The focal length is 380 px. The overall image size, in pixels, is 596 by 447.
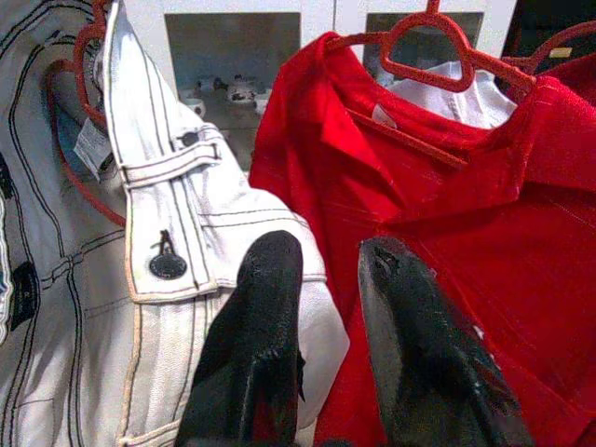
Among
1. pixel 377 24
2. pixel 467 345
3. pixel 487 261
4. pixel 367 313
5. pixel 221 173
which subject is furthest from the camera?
pixel 377 24

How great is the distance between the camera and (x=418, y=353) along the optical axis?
0.206 feet

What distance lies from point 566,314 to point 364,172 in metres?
0.169

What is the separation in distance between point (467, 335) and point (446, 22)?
0.232m

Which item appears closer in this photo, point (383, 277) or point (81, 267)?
point (383, 277)

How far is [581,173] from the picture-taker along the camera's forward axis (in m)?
0.202

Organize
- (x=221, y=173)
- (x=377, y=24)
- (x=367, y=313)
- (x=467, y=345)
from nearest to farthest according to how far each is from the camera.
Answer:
(x=467, y=345) → (x=367, y=313) → (x=221, y=173) → (x=377, y=24)

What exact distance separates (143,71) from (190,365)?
0.151 metres

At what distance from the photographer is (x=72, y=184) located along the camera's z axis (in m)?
0.289

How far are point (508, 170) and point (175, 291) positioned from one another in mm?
201

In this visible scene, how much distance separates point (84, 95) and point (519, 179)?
0.898ft

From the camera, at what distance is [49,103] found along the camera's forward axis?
26.8 centimetres

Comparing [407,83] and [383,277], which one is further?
[407,83]

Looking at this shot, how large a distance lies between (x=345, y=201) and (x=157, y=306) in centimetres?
20.3

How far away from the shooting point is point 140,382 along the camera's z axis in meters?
0.165

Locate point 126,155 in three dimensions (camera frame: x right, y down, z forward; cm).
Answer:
(-8.6, -3.3, 18.3)

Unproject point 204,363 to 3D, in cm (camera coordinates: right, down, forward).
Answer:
(-1.7, 2.4, 6.4)

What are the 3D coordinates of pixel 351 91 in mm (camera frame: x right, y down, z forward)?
(41, -113, 321)

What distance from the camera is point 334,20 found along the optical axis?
71.5 cm

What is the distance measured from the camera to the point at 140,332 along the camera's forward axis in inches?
6.45

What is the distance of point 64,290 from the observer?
27.9 centimetres

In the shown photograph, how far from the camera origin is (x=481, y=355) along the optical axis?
6.2 centimetres

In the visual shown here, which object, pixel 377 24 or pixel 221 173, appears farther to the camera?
pixel 377 24
